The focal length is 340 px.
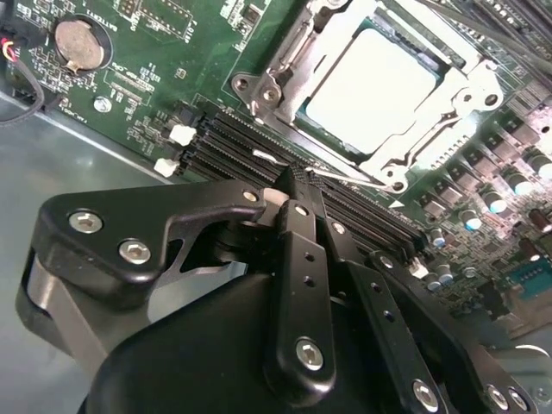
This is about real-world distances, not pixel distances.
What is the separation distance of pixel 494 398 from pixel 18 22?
206 mm

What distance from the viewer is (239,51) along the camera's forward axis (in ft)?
0.47

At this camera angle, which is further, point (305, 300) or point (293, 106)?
point (293, 106)

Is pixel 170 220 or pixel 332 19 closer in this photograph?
pixel 170 220

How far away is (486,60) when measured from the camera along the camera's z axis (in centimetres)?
13.7

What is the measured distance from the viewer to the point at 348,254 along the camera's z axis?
4.35 inches

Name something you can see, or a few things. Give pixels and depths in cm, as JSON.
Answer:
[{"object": "thin metal locking lever", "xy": [344, 178], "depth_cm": 17.9}, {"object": "cpu cover", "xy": [278, 63], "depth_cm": 14.1}, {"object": "coin battery", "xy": [78, 44], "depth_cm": 14.2}]

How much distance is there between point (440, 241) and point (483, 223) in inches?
1.04

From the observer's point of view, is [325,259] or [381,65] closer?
[325,259]

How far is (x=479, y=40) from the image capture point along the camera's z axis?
5.27 inches

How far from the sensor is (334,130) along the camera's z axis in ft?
0.51

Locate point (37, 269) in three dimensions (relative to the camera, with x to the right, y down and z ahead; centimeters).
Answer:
(-4.9, 1.3, 7.0)

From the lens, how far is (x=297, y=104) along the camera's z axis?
0.488 feet

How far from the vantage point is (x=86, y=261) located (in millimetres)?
64

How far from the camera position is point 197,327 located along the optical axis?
0.213ft

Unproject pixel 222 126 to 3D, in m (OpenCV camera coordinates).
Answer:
(-0.024, -0.037, 0.162)

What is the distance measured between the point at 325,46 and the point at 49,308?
0.12 m
